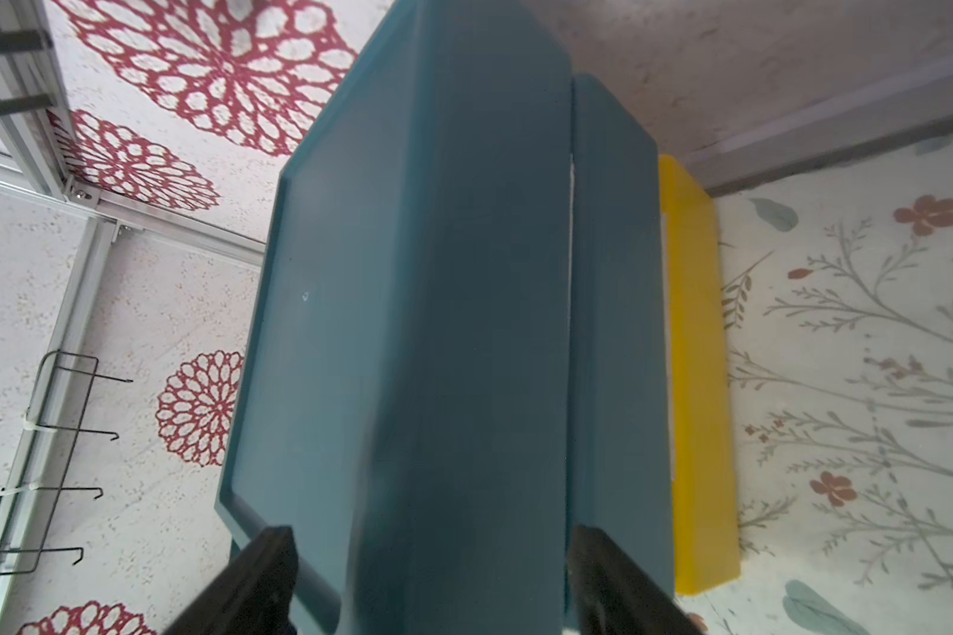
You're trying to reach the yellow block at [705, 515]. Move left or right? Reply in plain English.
To grasp the yellow block at [705, 515], the jaws have to slide right.
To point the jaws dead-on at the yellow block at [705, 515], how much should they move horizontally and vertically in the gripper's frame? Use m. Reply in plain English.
The sideways and vertical offset from the gripper's axis to the yellow block at [705, 515] is 0.127 metres to the right and 0.069 metres down.
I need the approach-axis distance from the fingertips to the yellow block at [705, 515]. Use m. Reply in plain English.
The fingertips would come level with the yellow block at [705, 515] after a forward move of 0.068 metres.
